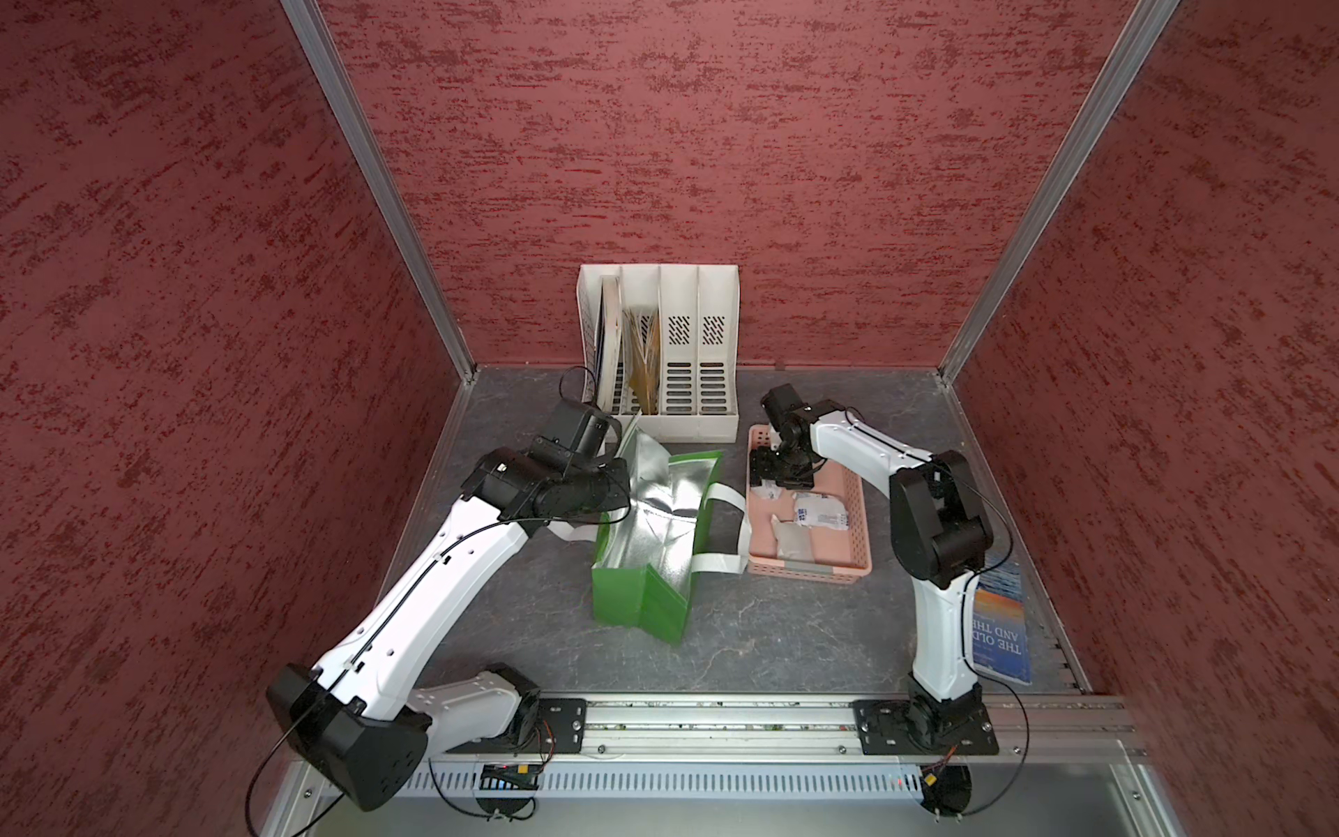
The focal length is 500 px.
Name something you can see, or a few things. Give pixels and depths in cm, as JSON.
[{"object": "white folder in organizer", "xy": [610, 351], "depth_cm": 100.0}]
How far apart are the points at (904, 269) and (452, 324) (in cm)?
99.6
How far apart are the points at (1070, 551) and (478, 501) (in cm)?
97.3
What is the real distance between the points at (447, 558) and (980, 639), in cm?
82.9
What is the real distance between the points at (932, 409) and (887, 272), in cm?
35.2
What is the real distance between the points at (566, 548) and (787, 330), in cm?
68.5
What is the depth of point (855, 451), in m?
0.654
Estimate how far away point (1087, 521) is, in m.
0.846
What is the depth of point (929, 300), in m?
1.120
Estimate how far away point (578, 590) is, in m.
0.889
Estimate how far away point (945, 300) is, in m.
1.121
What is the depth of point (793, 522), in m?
0.945
